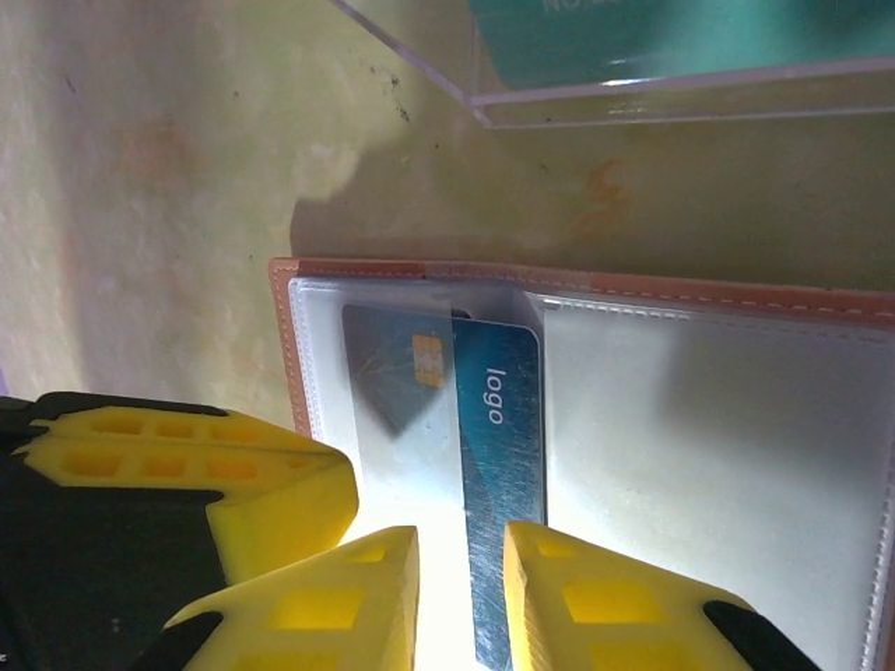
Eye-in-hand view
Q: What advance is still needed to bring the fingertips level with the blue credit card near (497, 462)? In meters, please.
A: 0.021 meters
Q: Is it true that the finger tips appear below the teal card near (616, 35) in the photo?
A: Yes
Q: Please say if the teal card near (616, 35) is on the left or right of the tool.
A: Right
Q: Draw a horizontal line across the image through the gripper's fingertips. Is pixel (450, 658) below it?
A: Yes
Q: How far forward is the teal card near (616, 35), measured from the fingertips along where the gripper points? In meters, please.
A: 0.028 meters
